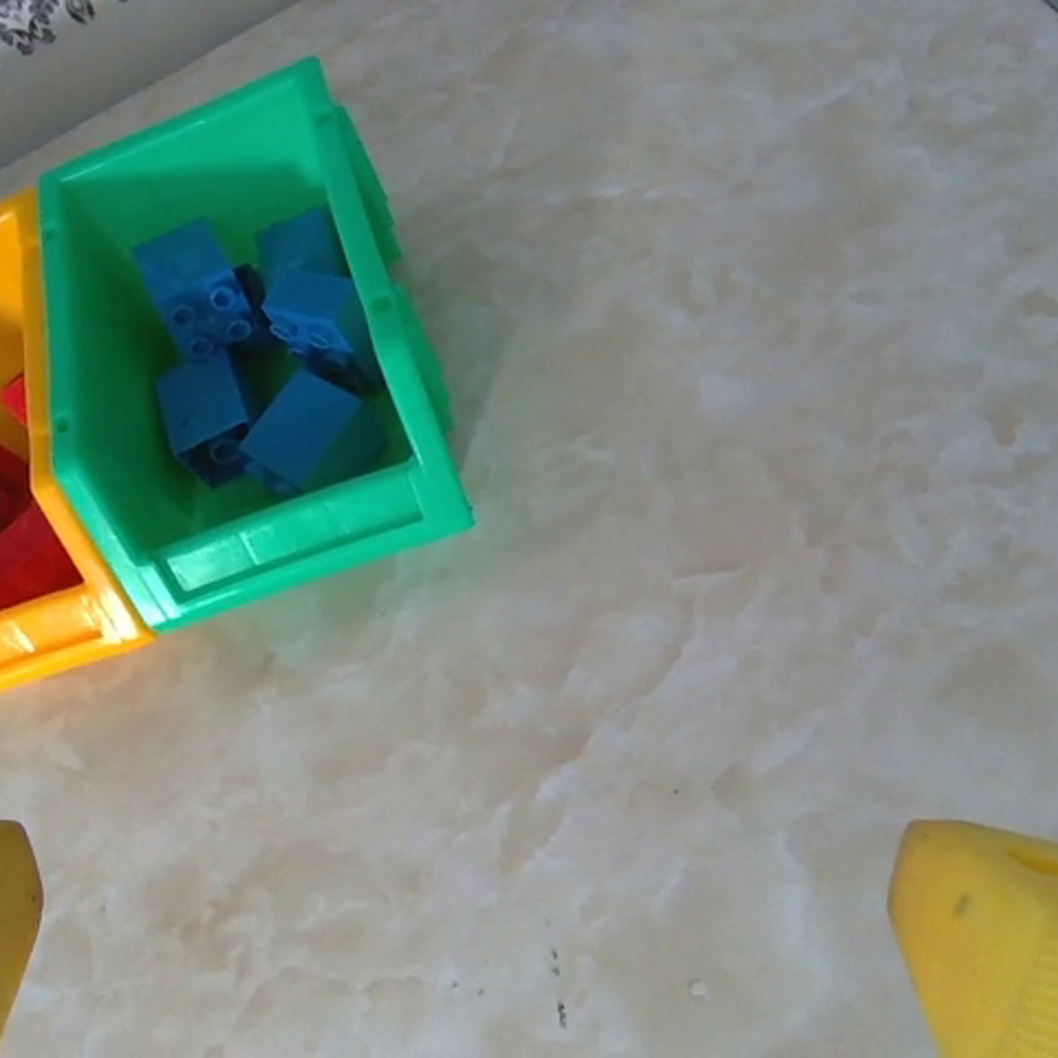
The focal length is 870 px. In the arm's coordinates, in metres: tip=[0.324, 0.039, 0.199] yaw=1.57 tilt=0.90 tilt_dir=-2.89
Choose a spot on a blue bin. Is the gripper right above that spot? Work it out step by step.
Blue bin: at (307, 538)
Spot straight below the gripper: (646, 895)
Offset right in the image ≈ -0.098 m
Offset up in the image ≈ 0.112 m
Image right, in the arm's axes = (cos(yaw), sin(yaw)) = (cos(1.57), sin(1.57)) = (0.001, 1.000)
Image up, in the arm's axes = (-sin(yaw), cos(yaw)) = (-1.000, 0.001)
Move = offset right × image right + offset up × image up = -0.098 × (0.001, 1.000) + 0.112 × (-1.000, 0.001) = (-0.112, -0.098) m
Target = tip + move = (0.324, 0.039) + (-0.112, -0.098) = (0.212, -0.059) m
Distance to move = √((-0.112)² + (-0.098)²) = 0.149 m
Lined up (within 0.02 m)? 0.149 ≥ 0.02, so no
